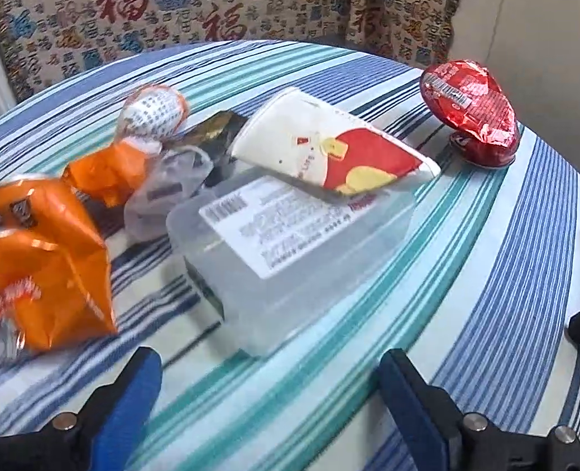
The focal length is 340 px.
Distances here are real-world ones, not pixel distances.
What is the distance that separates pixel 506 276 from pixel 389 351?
0.294ft

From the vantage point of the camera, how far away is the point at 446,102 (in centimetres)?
19.0

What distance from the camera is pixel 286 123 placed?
0.447ft

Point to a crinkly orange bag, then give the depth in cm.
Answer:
(23, 284), 9.4 cm

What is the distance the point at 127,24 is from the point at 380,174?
0.780 meters

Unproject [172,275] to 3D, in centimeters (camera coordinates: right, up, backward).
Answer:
(-5.0, -1.7, -13.7)

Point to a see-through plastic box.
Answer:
[296, 265]

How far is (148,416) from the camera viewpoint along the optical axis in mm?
90

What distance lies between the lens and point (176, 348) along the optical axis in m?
0.117

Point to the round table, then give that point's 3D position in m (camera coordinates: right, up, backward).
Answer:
(525,218), at (0.149, 0.013, -0.179)

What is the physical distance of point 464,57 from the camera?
716 millimetres

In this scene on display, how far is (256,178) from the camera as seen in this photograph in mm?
130

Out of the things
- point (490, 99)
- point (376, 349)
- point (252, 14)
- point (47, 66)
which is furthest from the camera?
point (252, 14)

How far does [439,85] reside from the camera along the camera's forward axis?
200mm

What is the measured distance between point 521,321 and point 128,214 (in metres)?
0.181

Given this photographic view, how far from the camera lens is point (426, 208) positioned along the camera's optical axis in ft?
0.570

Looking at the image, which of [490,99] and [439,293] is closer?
[439,293]

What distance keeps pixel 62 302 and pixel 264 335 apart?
0.241 ft

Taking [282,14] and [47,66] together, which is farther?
[282,14]

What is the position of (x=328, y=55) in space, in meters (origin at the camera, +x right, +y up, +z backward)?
(0.043, 0.192, -0.327)
